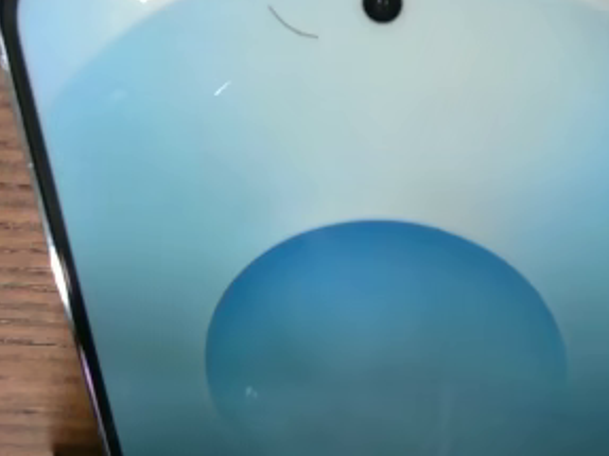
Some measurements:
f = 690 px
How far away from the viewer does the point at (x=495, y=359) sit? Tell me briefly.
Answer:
Relative to the camera, the point at (x=495, y=359) sits at a depth of 0.076 metres.
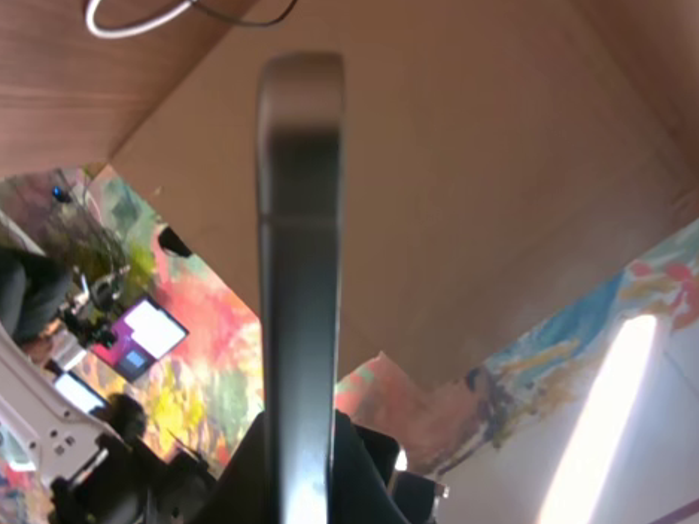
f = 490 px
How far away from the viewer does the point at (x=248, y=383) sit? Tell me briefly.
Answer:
Relative to the camera, the point at (x=248, y=383) sits at a depth of 2.764 metres.
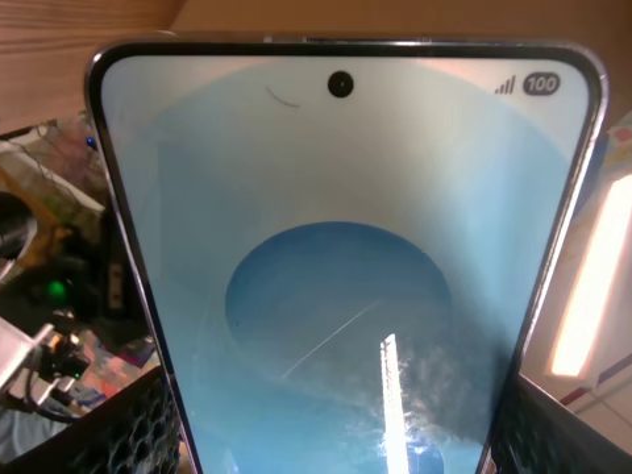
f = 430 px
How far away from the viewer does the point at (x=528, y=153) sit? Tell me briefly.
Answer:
Relative to the camera, the point at (x=528, y=153) sits at a depth of 0.060 metres.
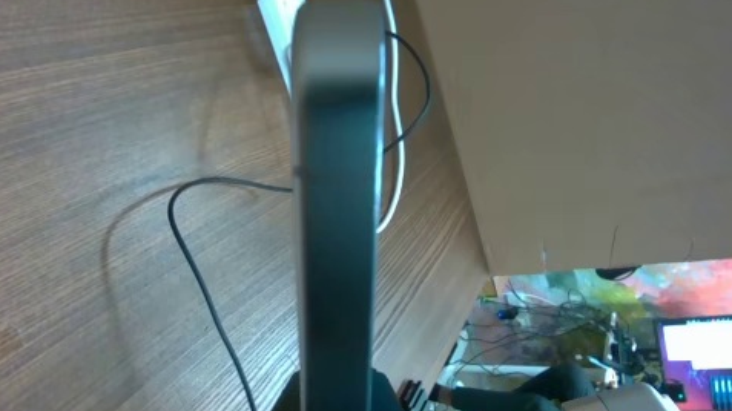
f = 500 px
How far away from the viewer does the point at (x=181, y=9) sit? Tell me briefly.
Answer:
Relative to the camera, the point at (x=181, y=9) sits at a depth of 0.430 metres.
